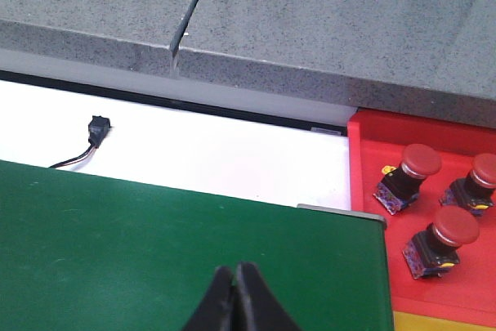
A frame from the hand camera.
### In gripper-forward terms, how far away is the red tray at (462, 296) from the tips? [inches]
around 9.0 in

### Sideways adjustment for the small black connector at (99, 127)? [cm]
16.2 cm left

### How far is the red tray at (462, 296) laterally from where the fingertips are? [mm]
214 mm right

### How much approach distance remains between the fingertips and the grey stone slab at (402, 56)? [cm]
around 39.1 cm

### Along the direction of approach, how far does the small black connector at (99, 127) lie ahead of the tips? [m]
around 0.370 m

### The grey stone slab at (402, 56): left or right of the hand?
right

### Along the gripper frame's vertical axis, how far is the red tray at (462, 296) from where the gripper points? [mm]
162 mm down

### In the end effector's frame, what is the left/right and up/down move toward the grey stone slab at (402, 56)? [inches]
7.4 in right, 1.9 in up

